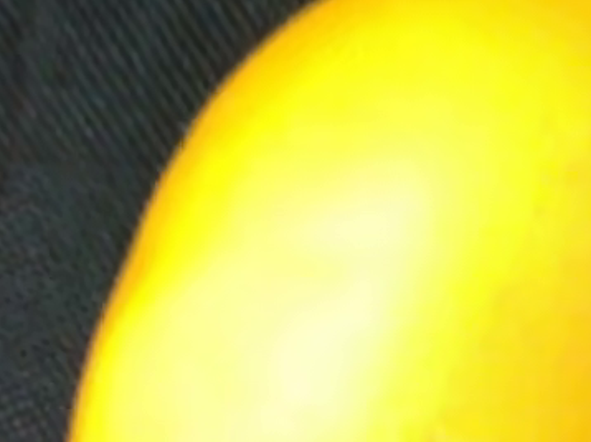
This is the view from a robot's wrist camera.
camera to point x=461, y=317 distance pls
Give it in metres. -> 0.084 metres
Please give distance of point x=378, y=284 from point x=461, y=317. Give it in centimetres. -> 0.8 centimetres
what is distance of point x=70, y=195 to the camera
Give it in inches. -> 5.5 inches
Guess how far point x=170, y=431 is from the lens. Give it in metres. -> 0.089 metres
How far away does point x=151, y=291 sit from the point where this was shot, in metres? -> 0.095 metres
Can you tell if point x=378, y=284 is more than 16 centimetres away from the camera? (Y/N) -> N
